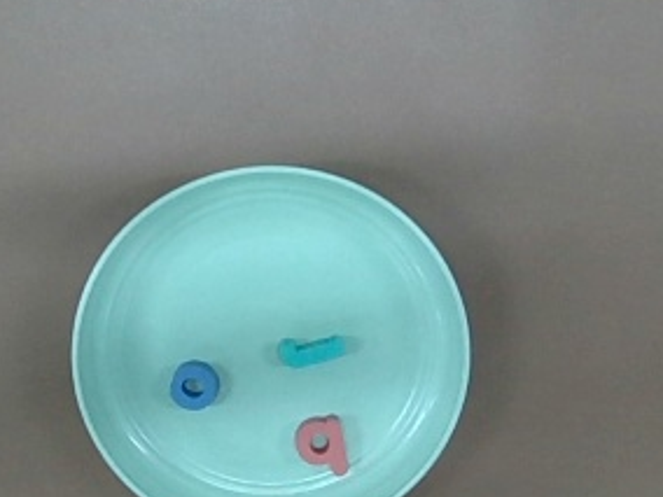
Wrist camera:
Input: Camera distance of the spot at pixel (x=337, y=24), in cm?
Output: I'd estimate 44.1 centimetres.
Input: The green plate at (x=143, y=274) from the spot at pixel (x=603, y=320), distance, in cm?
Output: Looks like 24.1 centimetres.
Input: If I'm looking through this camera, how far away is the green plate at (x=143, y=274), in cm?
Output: I'd estimate 45.1 centimetres.
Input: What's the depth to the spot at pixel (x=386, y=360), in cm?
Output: Estimated at 47.5 centimetres.
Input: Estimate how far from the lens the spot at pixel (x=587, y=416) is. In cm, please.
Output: Somewhere near 49.6 centimetres.
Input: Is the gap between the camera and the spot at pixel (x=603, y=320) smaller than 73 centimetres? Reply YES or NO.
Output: YES
